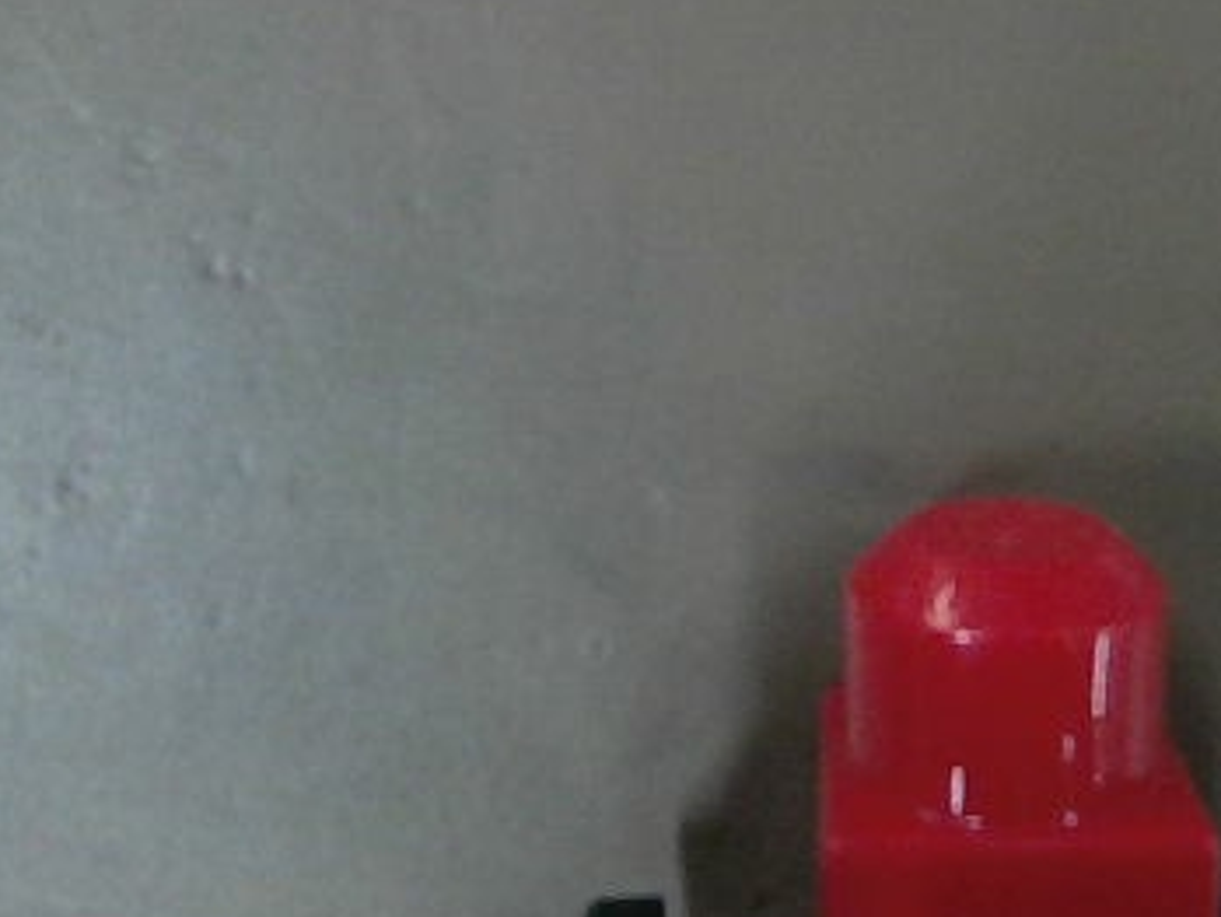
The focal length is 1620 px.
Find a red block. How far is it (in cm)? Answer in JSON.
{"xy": [1019, 841], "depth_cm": 12.4}
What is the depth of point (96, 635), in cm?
15.4
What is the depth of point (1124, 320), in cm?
14.6
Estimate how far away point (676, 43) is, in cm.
14.1
